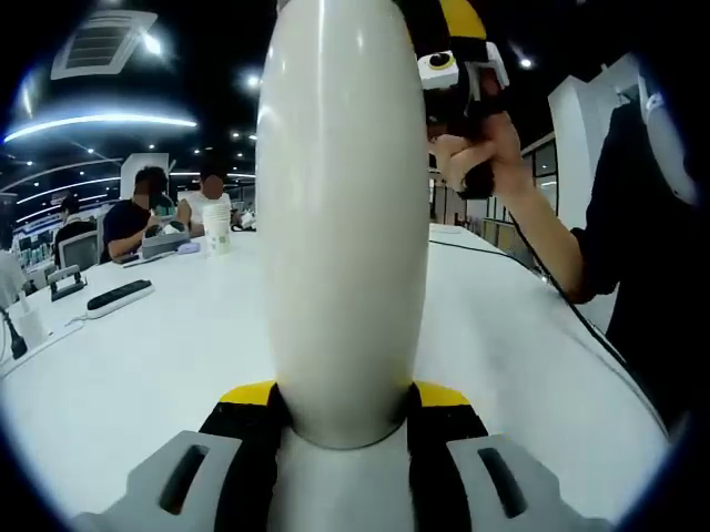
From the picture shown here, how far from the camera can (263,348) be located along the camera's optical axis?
172 mm

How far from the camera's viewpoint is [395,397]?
8.9cm

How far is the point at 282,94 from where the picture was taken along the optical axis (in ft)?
0.193

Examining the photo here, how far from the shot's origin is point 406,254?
0.240 ft

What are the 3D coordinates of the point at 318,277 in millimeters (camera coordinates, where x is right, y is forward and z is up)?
(-11, 69, -1)

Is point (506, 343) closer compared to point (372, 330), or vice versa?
point (372, 330)

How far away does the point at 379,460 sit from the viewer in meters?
0.084

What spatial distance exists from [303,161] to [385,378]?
7.9 centimetres

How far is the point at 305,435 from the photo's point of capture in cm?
9.2

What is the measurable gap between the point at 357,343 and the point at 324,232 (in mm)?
37

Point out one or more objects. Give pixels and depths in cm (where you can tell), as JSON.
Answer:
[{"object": "wide white table", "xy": [133, 355]}, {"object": "tall white water cup", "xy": [340, 222]}, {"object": "paper cup", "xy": [216, 233], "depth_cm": 52.3}]

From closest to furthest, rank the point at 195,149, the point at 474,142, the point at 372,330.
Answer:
the point at 372,330
the point at 474,142
the point at 195,149

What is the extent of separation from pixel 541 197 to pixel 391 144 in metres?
0.228

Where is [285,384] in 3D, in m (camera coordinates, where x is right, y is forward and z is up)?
(-0.030, 0.088, -0.047)

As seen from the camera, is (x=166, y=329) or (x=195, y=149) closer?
(x=166, y=329)

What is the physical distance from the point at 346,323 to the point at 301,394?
40 mm

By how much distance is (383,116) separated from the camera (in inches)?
2.30

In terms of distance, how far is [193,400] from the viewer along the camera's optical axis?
0.356 feet
